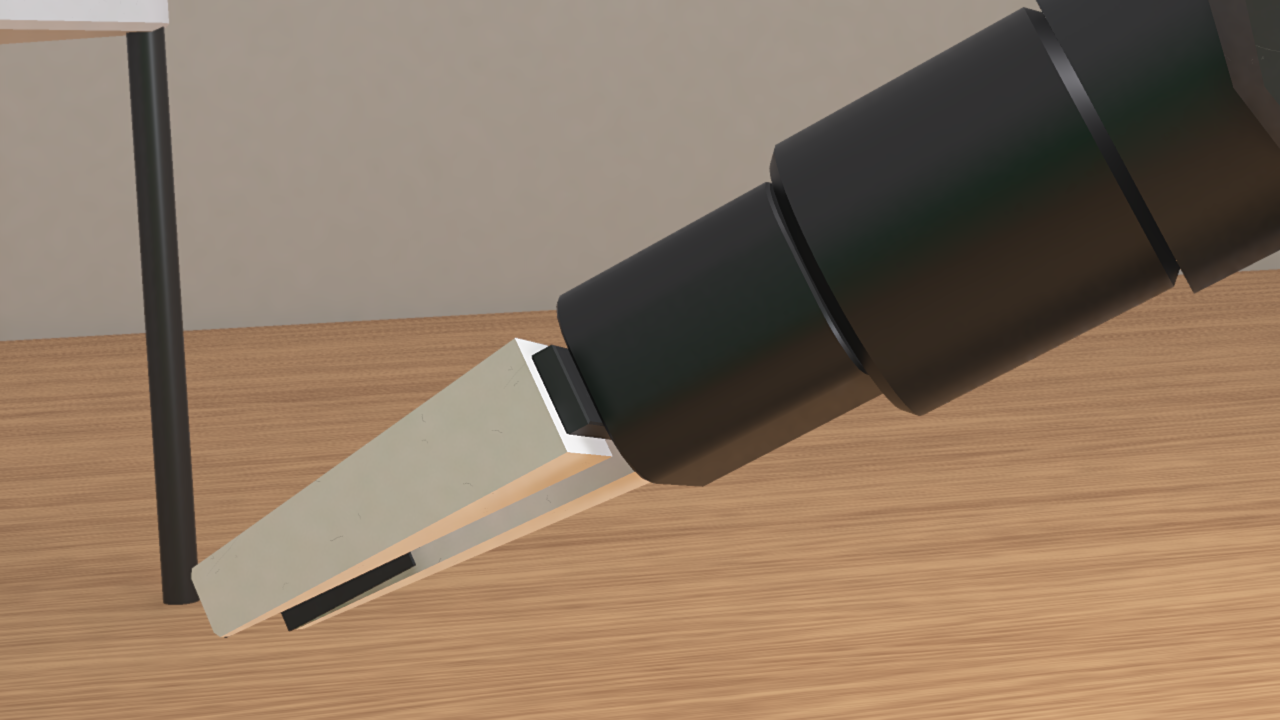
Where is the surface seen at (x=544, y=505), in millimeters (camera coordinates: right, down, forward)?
(-23, 36, 514)

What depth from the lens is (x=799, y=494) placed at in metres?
1.948

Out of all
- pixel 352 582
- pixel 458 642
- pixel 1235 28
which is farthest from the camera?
pixel 458 642

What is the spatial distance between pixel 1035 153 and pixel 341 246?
11.069ft

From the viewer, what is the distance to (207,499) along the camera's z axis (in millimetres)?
2034

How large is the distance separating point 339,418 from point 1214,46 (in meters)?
2.188

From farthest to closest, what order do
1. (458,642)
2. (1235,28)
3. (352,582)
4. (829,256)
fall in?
1. (458,642)
2. (352,582)
3. (829,256)
4. (1235,28)

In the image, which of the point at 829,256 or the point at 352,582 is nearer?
the point at 829,256

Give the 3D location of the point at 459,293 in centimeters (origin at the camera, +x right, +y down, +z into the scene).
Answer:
(-32.6, -12.0, 379.9)

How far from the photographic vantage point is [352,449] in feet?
7.574

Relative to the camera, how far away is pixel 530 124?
3793 mm

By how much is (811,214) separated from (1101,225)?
0.060m

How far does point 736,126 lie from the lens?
3.873 meters

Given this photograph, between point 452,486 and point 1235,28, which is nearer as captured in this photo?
point 1235,28

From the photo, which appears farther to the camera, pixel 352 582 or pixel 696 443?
pixel 352 582

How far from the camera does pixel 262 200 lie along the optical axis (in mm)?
3708

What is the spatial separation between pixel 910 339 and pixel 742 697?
869 millimetres

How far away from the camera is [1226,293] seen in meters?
3.687

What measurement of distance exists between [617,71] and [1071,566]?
7.667 feet

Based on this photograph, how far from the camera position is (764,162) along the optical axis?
3891 mm

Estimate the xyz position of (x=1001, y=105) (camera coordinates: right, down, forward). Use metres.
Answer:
(0.075, -0.053, 0.437)

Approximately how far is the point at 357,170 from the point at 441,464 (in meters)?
3.327

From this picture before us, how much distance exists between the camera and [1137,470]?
2.007 m
